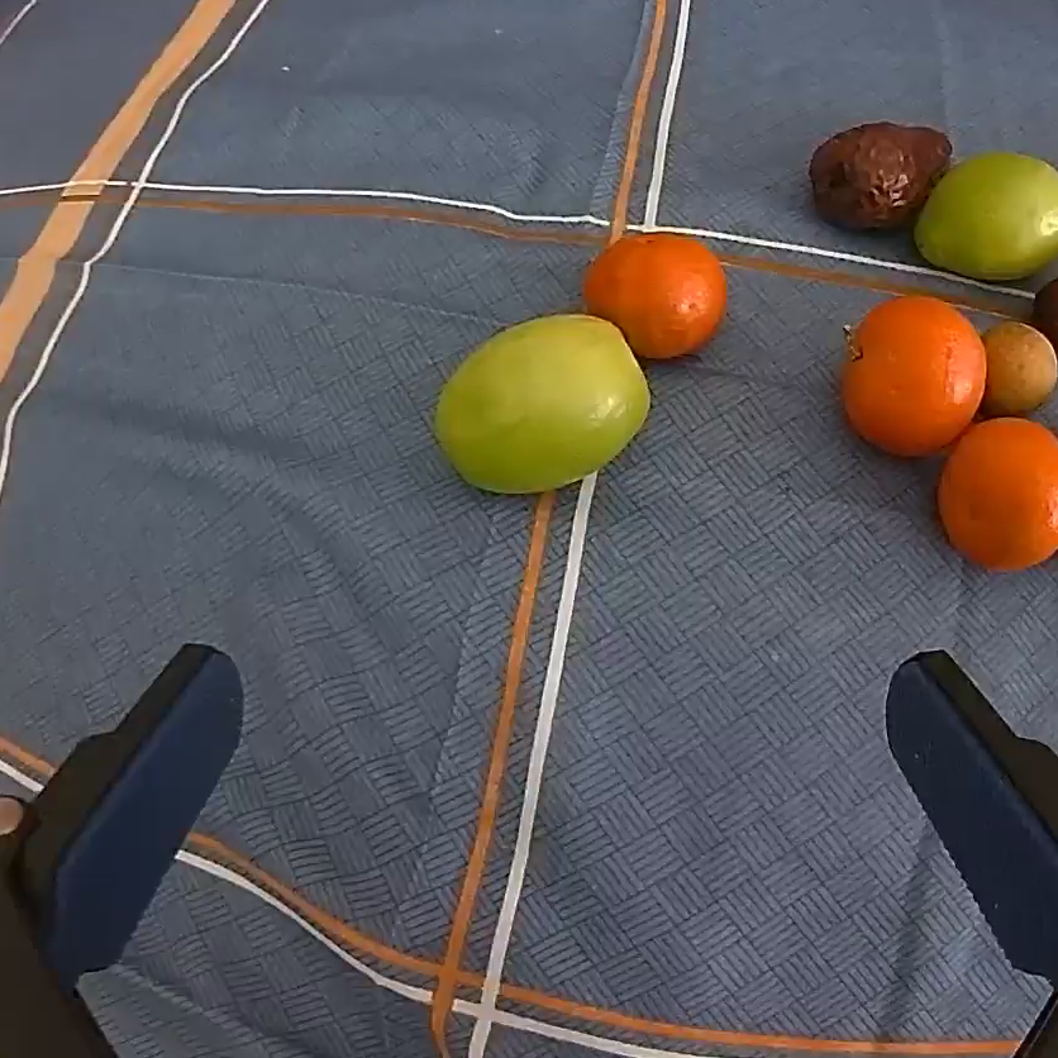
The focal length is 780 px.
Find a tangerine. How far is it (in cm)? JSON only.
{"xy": [656, 295], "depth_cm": 18.3}
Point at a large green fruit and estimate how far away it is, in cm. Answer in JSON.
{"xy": [542, 403], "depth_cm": 16.7}
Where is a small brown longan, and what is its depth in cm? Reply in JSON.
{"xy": [1020, 368], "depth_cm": 17.1}
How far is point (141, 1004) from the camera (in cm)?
13.7
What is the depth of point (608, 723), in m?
0.16
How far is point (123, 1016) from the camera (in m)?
0.14
